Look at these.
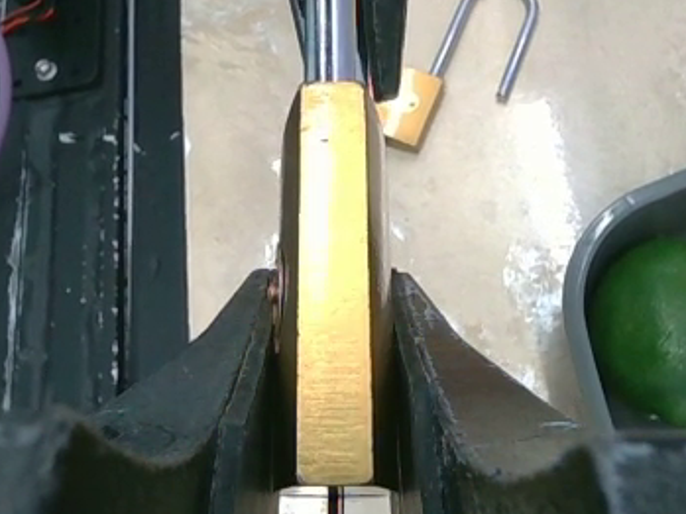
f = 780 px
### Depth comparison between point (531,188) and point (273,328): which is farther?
Point (531,188) is more distant.

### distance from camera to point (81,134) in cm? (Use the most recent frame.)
Maybe 47.7 cm.

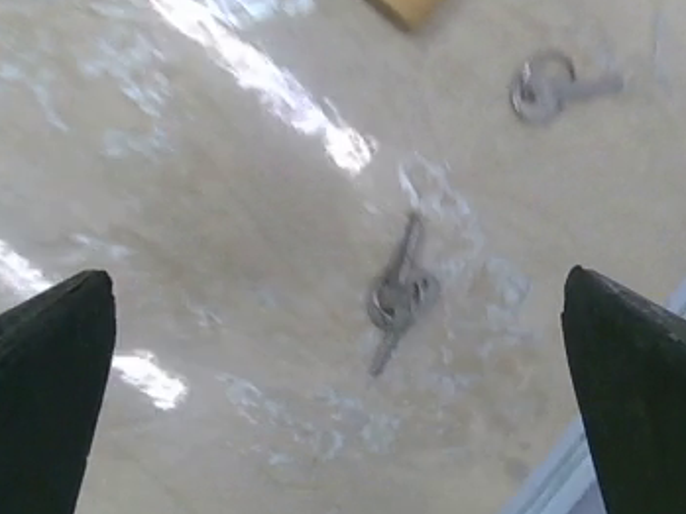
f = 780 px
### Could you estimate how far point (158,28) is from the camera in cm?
That's 26.6 cm.

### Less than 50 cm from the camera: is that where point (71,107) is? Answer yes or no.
yes

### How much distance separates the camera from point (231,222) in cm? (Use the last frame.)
28.2 cm or so.

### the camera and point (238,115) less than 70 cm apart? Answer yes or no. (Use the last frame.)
yes

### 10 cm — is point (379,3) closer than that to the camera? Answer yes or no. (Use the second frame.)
no

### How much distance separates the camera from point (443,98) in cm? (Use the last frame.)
28.7 cm or so.

